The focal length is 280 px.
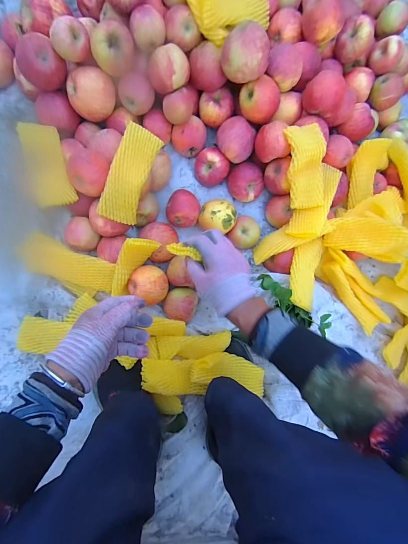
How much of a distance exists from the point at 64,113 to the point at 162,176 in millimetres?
199

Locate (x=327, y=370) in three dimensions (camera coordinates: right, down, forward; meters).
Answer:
(0.137, 0.109, 0.310)

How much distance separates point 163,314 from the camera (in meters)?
0.56

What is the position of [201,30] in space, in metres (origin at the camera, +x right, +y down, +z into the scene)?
(-0.004, -0.388, 0.449)

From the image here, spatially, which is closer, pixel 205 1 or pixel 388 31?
pixel 205 1

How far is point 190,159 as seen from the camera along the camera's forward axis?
0.58 m

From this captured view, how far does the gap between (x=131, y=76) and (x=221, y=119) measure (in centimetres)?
17.0

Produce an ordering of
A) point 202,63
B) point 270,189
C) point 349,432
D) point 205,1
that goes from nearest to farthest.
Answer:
1. point 349,432
2. point 205,1
3. point 202,63
4. point 270,189

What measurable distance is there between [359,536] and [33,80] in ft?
2.24

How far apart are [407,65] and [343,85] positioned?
0.25 metres

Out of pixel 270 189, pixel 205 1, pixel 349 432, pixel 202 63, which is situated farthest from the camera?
pixel 270 189

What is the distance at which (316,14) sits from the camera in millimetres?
467

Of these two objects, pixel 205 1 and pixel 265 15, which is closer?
pixel 205 1

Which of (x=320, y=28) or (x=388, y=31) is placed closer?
(x=320, y=28)

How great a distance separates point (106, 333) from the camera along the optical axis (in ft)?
1.07

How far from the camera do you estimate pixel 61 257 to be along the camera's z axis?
49.7 centimetres

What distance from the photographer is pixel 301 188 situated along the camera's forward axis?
1.663ft

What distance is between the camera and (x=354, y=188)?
569 millimetres

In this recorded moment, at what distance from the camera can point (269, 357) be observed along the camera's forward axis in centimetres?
36.0

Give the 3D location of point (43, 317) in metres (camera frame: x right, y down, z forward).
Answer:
(-0.291, 0.082, 0.505)

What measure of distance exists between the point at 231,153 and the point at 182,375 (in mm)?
423

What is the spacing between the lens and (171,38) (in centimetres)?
45.9

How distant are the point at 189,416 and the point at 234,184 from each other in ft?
1.56
